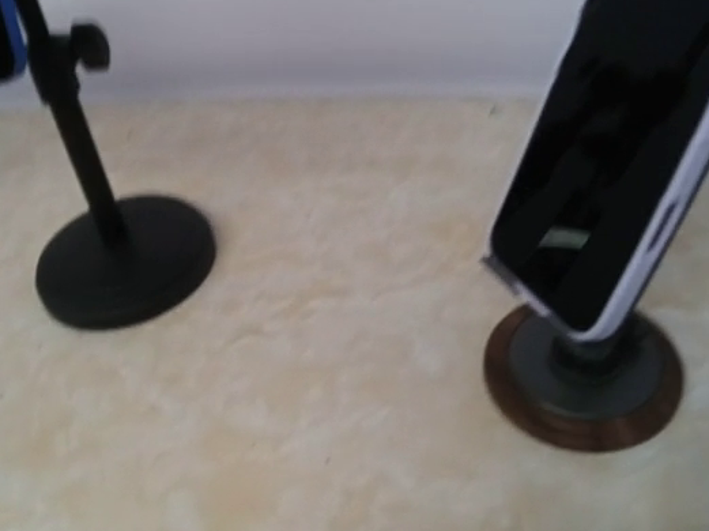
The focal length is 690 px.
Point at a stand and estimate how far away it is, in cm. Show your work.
Position in the image: (602, 396)
Edges: (485, 374), (681, 388)
Span in pixels = √((681 − 485)² + (388 − 374)²) = 196 px
True span ≈ 9.1 cm
Distance = focal length × true span ÷ span in pixels = 690 × 9.1 ÷ 196 = 32.0 cm
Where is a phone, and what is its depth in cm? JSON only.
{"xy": [638, 106], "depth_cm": 22.1}
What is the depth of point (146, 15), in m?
0.583
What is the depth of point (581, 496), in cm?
26.6
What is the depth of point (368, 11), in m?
0.532
